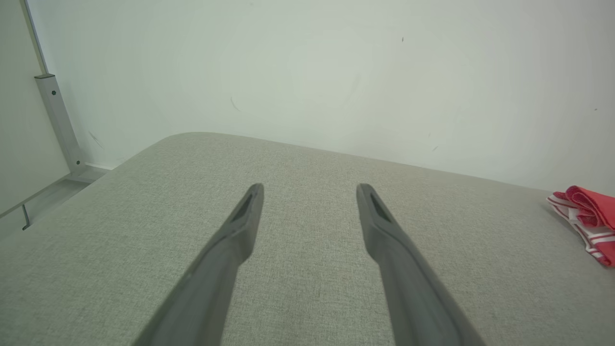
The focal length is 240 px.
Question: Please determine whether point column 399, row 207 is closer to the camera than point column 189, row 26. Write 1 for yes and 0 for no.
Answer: 1

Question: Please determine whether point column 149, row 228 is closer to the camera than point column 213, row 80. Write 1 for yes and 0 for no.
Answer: 1

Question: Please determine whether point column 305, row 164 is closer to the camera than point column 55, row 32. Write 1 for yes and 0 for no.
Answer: 1

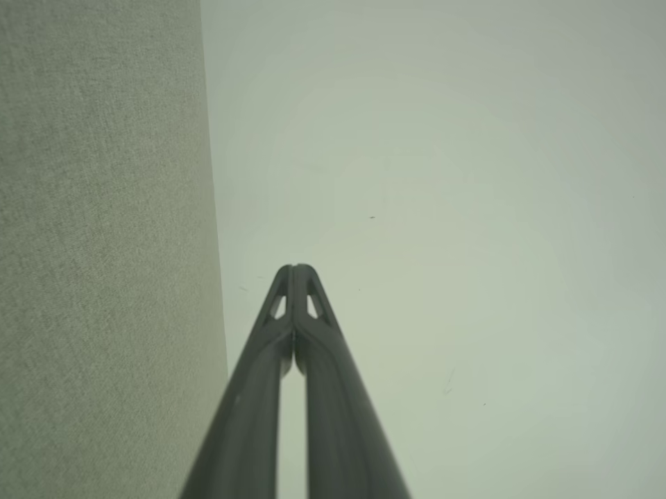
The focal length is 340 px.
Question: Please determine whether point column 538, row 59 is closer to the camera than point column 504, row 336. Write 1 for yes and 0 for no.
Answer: 1

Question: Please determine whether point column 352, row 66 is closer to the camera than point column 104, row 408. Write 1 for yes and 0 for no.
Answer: 0

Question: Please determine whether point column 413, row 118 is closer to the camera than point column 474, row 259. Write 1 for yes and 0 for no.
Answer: 1

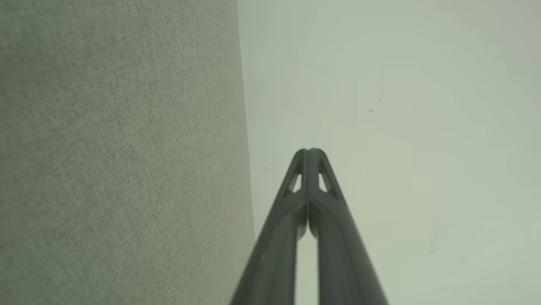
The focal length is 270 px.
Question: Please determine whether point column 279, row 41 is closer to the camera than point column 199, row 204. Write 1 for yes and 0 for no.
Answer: 0

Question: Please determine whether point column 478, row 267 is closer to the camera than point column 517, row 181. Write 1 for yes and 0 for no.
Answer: 0

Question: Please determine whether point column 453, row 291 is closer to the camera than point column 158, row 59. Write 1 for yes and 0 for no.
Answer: 0

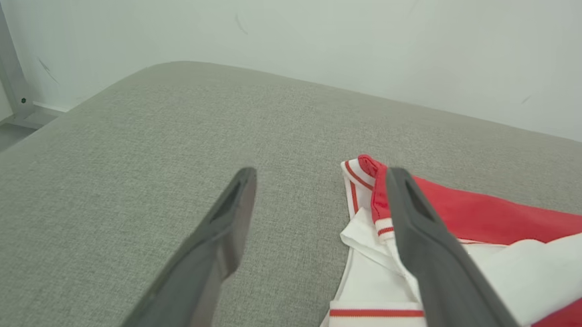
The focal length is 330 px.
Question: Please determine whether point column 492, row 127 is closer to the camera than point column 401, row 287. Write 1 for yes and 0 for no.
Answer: 0

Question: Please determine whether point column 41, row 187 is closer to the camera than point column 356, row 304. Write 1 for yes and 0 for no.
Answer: 0

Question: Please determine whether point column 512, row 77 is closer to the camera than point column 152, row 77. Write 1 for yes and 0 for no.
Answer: 0

